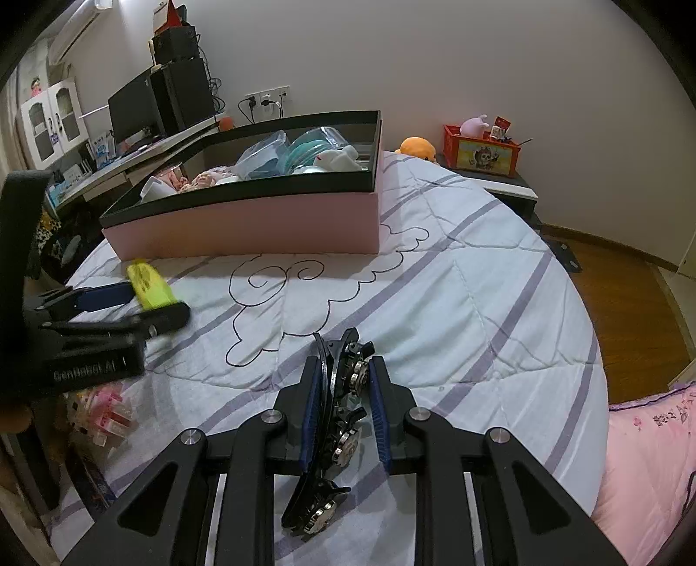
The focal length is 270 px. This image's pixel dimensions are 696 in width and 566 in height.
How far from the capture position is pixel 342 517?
0.252ft

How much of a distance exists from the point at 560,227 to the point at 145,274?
6.246ft

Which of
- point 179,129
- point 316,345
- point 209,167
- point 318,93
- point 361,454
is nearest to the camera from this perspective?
point 361,454

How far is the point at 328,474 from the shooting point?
0.091 m

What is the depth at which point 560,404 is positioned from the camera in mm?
91

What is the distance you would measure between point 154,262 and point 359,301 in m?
0.199

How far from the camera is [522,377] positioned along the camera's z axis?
105 millimetres

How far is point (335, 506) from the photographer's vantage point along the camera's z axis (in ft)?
0.255

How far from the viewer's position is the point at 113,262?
222 millimetres

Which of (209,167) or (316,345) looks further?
(209,167)

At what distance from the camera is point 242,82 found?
95.8cm

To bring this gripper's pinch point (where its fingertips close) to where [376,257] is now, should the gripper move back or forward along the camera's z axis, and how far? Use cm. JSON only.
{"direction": "forward", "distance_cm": 4.5}

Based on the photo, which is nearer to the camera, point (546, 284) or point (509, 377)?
point (509, 377)

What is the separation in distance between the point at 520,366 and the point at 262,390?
0.128 metres

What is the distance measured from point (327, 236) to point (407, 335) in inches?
3.29

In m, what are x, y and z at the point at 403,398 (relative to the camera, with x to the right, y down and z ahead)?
(0.020, 0.033, 0.084)

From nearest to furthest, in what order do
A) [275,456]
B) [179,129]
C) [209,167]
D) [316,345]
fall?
[275,456] → [316,345] → [209,167] → [179,129]

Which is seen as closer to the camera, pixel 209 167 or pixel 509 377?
pixel 509 377

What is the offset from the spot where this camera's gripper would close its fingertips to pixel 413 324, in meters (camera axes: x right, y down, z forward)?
(0.036, -0.023, 0.006)

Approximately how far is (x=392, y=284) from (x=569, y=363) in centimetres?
11.6

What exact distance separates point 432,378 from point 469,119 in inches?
53.22

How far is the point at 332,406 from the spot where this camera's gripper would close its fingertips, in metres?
0.031

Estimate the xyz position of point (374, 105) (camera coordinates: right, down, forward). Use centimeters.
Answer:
(14.8, -90.5, 101.2)

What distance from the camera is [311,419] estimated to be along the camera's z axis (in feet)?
0.256

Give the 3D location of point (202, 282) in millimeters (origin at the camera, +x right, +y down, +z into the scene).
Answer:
(-102, -12, 178)

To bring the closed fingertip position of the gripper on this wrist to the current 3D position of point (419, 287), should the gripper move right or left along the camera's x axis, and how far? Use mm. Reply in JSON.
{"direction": "right", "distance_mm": 43}

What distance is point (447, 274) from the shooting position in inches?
6.14
